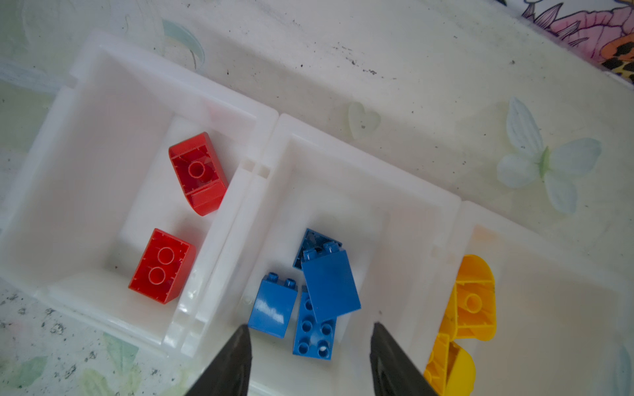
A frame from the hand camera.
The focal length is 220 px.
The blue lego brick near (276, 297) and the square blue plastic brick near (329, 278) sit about 5.9 cm from each other.
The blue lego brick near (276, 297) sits 18.3 cm from the camera.
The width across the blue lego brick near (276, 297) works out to 3.1 cm.
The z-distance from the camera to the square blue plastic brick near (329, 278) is 14.9 cm.
